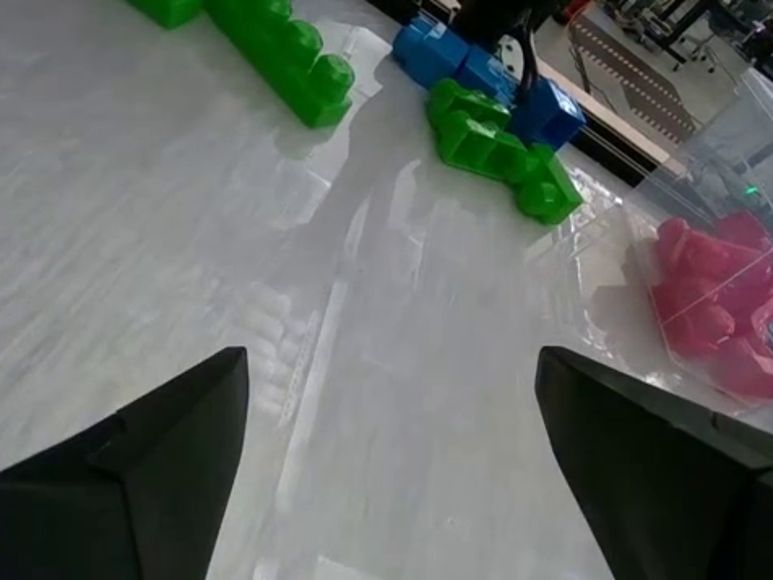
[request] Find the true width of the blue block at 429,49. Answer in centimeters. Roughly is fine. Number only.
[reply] 6
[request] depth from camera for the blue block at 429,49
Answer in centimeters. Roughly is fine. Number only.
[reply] 46
